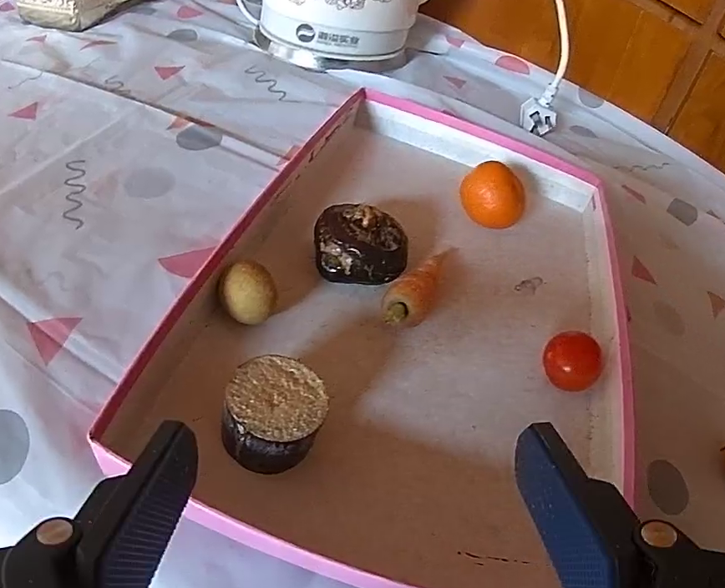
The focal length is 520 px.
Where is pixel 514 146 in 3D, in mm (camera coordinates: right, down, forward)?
(107, -103, 339)

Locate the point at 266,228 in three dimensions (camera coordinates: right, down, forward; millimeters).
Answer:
(-47, -32, 251)

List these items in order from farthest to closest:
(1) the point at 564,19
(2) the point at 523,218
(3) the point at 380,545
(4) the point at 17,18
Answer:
(4) the point at 17,18, (1) the point at 564,19, (2) the point at 523,218, (3) the point at 380,545

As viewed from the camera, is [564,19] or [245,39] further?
[245,39]

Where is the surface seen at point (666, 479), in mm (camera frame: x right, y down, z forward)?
(150, 92, 210)

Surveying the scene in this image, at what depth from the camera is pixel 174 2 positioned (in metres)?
0.489

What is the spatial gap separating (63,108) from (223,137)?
13.3 cm

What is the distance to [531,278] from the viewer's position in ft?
0.920

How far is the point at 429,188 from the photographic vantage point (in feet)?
1.043

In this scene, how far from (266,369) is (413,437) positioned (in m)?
0.066

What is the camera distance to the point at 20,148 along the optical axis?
274 mm

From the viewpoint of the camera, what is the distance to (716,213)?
1.417 ft

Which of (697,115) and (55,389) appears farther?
(697,115)

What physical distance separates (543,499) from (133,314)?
182 mm

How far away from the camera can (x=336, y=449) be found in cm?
18.8

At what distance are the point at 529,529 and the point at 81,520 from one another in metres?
0.164

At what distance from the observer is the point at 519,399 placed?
0.726ft

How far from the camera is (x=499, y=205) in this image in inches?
10.94

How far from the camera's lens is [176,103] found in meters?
0.341

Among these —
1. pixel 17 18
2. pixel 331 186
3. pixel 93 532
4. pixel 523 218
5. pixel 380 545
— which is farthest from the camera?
pixel 17 18

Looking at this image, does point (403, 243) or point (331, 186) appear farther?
point (331, 186)

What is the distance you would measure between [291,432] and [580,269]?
218 mm

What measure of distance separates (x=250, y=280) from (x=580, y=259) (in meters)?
0.210
